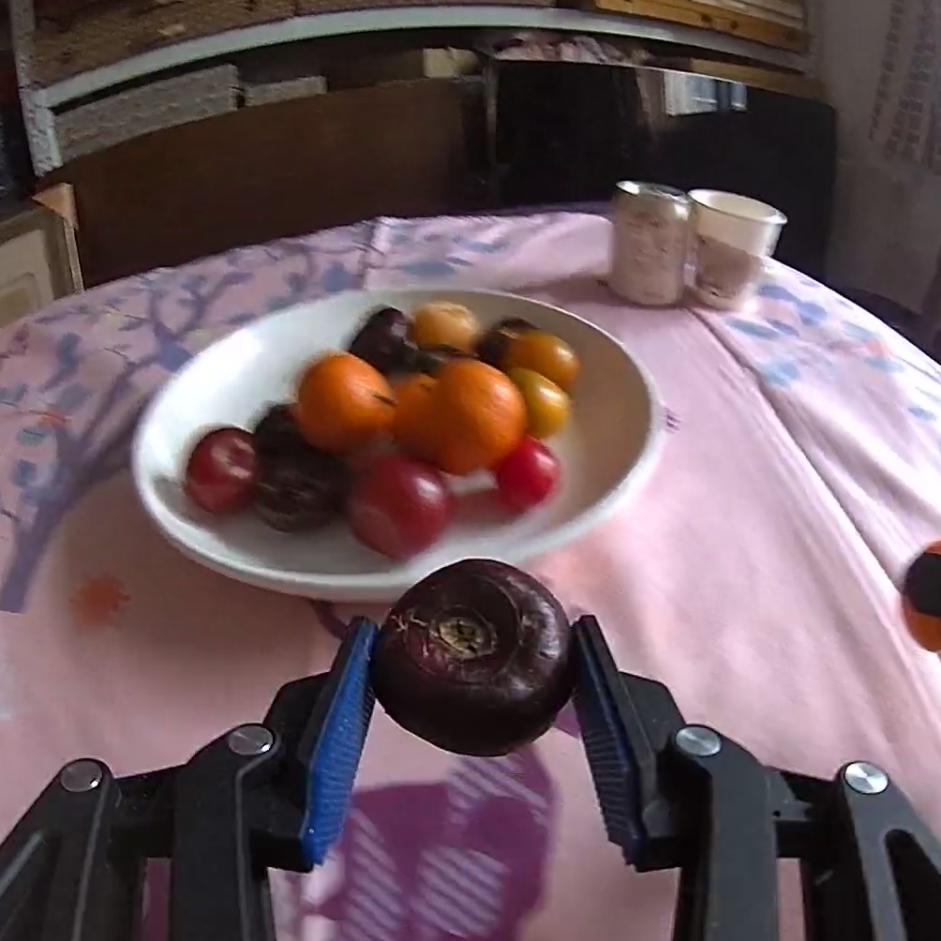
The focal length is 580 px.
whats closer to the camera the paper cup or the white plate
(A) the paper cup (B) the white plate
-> (B)
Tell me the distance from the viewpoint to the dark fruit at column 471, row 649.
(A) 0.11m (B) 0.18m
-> (A)
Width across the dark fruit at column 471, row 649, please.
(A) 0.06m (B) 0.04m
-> (B)
